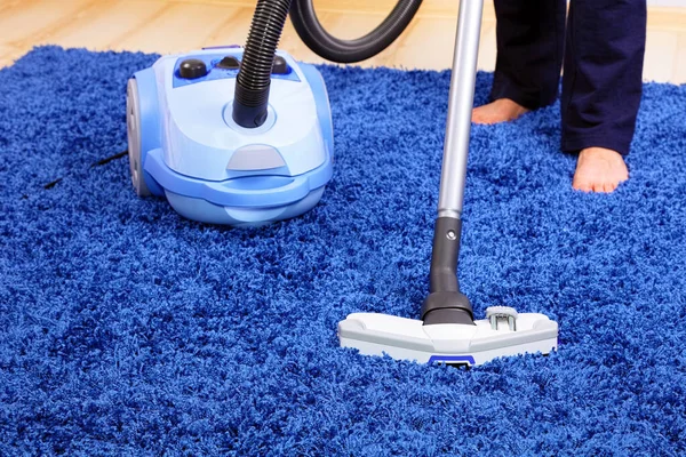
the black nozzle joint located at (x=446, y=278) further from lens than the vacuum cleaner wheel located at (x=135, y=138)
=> No.
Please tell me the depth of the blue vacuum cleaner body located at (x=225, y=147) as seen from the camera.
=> Approximately 182.4cm.
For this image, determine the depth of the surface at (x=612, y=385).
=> Approximately 159.5cm.
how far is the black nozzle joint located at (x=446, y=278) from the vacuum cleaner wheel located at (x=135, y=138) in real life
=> Approximately 55.5cm.
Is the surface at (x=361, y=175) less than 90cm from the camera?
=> No.
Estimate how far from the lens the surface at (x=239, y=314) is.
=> Approximately 172.9cm.
